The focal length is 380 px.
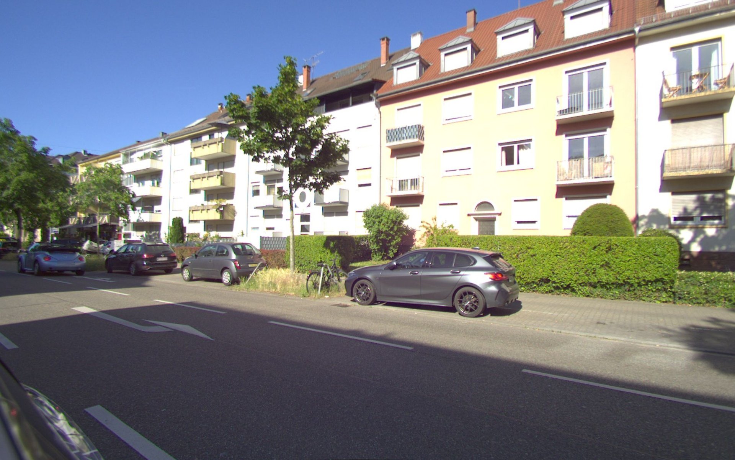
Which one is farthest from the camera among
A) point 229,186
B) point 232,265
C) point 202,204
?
point 202,204

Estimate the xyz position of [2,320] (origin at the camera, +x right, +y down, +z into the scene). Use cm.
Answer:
(-688, 170, 730)

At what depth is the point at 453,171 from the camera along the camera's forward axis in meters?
24.9

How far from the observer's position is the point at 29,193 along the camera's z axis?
100ft

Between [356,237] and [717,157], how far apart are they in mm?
17826

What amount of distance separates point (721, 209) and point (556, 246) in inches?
366

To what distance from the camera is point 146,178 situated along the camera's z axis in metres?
42.3

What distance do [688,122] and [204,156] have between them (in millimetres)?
32594

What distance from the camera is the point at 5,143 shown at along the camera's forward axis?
29735 mm

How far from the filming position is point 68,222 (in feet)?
170

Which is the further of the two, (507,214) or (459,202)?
(459,202)

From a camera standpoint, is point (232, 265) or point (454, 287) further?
point (232, 265)

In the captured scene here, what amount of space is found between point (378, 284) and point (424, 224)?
1362cm

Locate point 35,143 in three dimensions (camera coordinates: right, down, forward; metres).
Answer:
(-27.55, -6.96, 32.26)

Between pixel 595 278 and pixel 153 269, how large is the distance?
56.3 feet

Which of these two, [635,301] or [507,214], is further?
[507,214]

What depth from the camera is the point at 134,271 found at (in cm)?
1707

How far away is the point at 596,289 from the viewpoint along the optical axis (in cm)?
1078

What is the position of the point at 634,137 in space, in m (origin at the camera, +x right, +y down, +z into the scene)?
(11.83, -3.84, 16.57)

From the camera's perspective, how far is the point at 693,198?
1547 cm

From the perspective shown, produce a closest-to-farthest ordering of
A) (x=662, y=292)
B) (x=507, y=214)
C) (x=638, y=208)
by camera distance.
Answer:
(x=662, y=292), (x=638, y=208), (x=507, y=214)

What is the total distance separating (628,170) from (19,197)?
39.5 metres

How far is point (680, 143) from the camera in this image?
1578 cm
